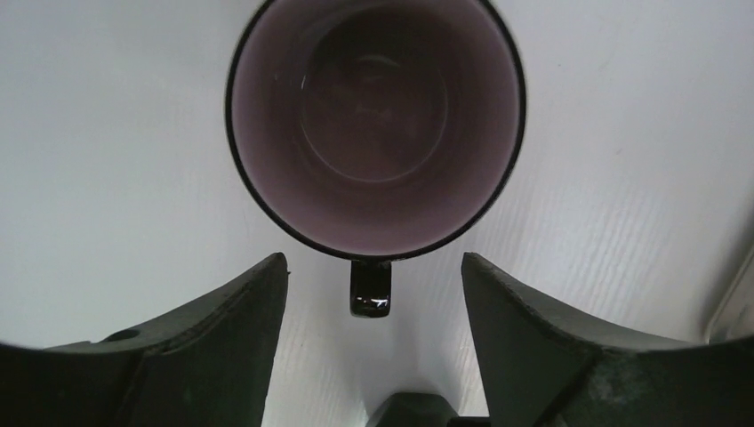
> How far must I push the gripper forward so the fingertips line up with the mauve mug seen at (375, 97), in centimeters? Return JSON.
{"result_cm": 8.5}
